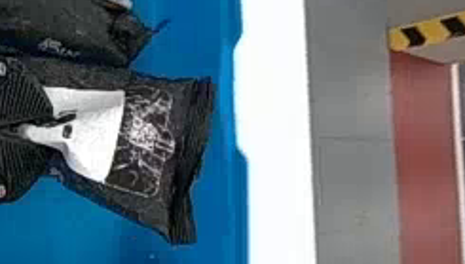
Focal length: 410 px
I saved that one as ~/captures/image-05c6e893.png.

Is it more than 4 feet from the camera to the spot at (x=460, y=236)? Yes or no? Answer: Yes
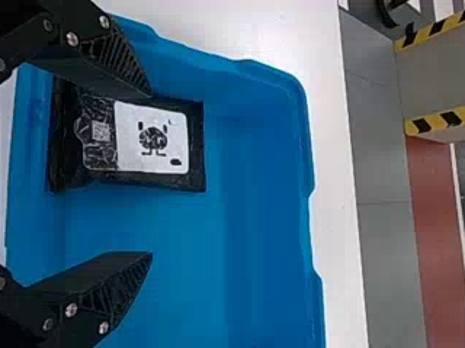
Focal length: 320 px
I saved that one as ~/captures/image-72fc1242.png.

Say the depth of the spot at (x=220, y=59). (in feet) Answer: 0.9
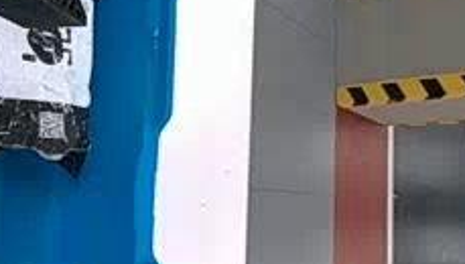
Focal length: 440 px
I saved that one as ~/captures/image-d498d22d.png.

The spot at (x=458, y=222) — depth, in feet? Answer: 15.0
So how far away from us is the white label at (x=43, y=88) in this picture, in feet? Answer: 0.8
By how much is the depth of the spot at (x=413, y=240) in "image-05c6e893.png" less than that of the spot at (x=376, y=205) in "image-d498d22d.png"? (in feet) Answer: 1.4
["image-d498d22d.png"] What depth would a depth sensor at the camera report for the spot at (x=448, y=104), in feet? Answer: 7.1
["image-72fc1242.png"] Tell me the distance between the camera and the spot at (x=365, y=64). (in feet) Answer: 6.4
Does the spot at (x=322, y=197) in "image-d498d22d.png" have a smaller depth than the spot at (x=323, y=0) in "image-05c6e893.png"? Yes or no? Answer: No
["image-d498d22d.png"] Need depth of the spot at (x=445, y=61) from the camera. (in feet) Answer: 6.5
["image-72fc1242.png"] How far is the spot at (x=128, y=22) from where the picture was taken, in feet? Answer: 0.7
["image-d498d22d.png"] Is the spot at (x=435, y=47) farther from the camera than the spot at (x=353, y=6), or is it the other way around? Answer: spot at (x=353, y=6)
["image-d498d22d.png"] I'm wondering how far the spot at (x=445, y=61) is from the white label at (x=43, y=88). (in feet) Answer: 6.8
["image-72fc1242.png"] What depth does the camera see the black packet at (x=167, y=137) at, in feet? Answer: 0.9
